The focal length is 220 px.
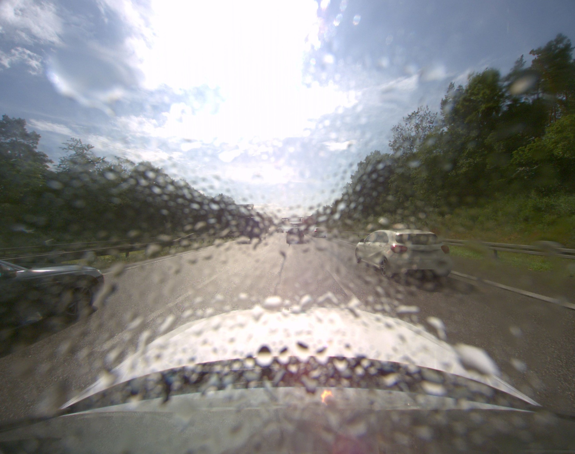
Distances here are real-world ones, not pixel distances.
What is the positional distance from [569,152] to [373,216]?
87.2 ft

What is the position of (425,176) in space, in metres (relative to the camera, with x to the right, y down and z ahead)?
(13.99, -5.06, 22.40)

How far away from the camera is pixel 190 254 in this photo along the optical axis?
12.9 metres

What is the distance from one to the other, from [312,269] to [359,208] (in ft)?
144

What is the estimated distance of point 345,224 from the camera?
52.0m

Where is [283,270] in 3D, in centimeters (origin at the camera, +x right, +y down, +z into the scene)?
(-29, 157, 771)

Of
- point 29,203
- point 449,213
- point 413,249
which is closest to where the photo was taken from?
point 413,249

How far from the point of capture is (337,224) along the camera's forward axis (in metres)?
66.7

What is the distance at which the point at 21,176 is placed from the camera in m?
30.5

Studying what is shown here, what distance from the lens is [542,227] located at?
10921 millimetres

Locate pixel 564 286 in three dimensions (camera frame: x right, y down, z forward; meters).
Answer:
(6.65, 1.45, 5.24)

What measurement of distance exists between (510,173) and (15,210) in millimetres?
51378

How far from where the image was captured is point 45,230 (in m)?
28.9

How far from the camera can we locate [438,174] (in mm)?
22757

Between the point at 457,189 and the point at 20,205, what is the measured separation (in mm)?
52260

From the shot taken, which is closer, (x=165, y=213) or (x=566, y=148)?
(x=566, y=148)

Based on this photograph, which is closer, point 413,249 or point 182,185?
point 413,249

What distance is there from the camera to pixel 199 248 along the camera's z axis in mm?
16270

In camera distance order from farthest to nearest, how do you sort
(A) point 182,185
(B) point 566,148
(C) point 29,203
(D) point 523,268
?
(A) point 182,185
(C) point 29,203
(B) point 566,148
(D) point 523,268

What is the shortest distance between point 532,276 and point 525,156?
1221 cm

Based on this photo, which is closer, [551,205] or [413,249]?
[413,249]

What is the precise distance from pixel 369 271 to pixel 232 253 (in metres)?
8.30

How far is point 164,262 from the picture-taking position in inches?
389
